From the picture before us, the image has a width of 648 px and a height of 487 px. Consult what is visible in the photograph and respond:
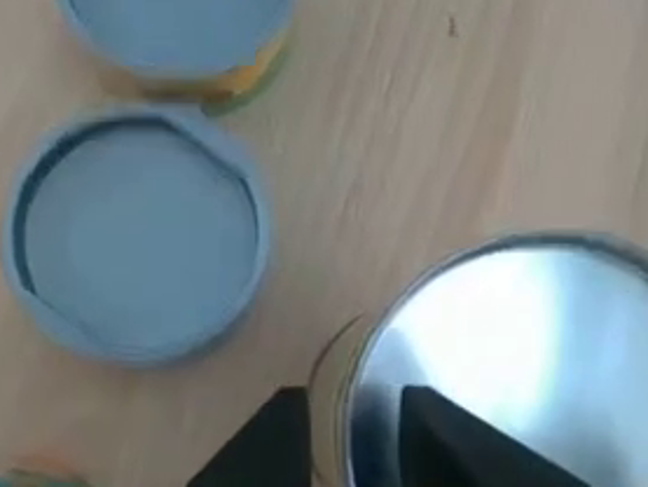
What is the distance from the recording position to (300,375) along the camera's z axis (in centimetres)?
21.1

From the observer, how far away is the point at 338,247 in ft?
0.717

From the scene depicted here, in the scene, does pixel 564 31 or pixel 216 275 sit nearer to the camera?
pixel 216 275

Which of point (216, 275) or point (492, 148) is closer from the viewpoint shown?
point (216, 275)

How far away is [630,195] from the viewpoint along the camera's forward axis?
0.226 metres

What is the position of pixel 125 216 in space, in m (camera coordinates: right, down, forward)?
(-0.050, -0.007, 0.188)

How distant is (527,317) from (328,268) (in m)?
0.102

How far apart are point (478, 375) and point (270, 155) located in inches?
4.75

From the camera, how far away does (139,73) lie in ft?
0.617

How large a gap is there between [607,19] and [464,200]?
0.072 metres

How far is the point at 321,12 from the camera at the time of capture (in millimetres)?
231

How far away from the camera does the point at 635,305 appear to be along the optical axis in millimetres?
121

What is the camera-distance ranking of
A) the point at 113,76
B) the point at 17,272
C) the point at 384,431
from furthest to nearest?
the point at 113,76
the point at 17,272
the point at 384,431

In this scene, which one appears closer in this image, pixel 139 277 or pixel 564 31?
pixel 139 277

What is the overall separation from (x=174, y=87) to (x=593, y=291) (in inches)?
4.74

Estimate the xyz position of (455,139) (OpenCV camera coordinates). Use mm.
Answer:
(38, -30, 226)

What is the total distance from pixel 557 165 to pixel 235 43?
0.100m

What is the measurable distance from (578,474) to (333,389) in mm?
101

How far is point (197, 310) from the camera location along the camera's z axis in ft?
0.608

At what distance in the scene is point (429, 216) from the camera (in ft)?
0.727

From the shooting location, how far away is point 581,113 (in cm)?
23.0

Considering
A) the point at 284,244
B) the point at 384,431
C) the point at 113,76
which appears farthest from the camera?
the point at 284,244

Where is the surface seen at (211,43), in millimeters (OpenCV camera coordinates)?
(-29, -51, 197)
